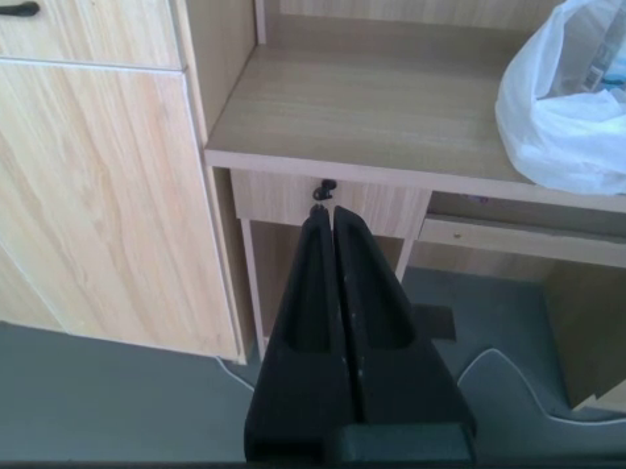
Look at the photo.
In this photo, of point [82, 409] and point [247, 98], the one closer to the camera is point [247, 98].
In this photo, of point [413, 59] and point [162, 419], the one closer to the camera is point [413, 59].
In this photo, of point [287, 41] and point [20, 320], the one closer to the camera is point [287, 41].
